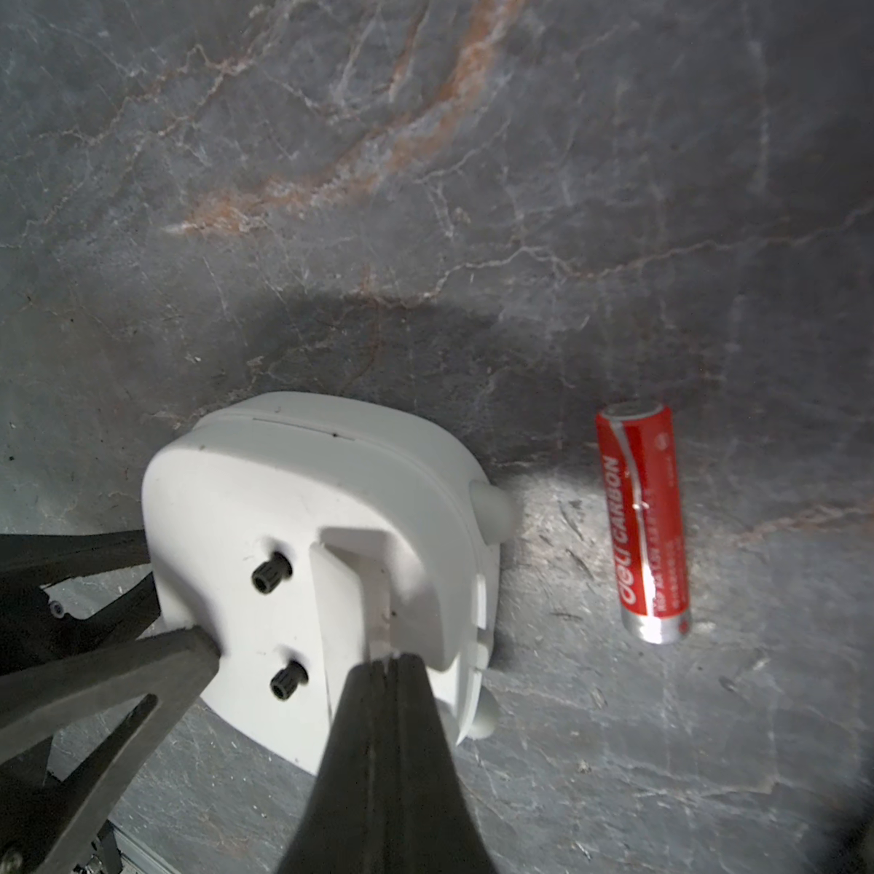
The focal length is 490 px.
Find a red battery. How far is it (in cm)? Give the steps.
Location: (635, 438)
Edge pixels: (631, 404), (660, 642)
Apparent size = sqrt((660 - 631)**2 + (642 - 404)**2) = 240 px
Actual size ~ 4.9 cm
Depth = focal length * actual size / apparent size = 490 * 4.9 / 240 = 10.0 cm
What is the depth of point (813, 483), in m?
0.094
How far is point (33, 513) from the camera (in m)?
0.247
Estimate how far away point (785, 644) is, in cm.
10.5
